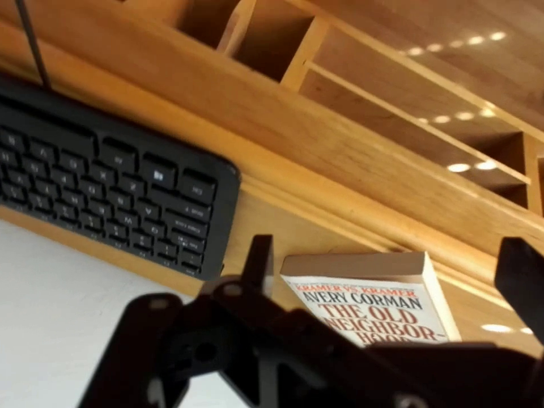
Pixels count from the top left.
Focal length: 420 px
Query: Which one is closer up, the surface at (x=222, y=192) or the surface at (x=317, y=366)?
Result: the surface at (x=317, y=366)
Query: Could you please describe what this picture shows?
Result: A black gripper is in the foreground, with a black keyboard, a paperback book and a light-brown wooden piece of furniture with open compartments beyond it.
Query: need distance the honey-brown cabinet near (x=335, y=153) to the white book near (x=375, y=309)
Result: 11.9cm
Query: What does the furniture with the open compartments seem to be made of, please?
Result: It seems to be made of wood.
Query: From the viewpoint of this shot, is the white book near (x=375, y=309) under 40cm away?
Result: yep
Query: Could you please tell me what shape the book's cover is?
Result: The book's cover appears to be rectangular.
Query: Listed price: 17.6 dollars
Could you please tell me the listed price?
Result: 17.6 dollars
Query: Could you estimate how far the surface at (x=233, y=134) is from the camera?
Result: 29.0cm
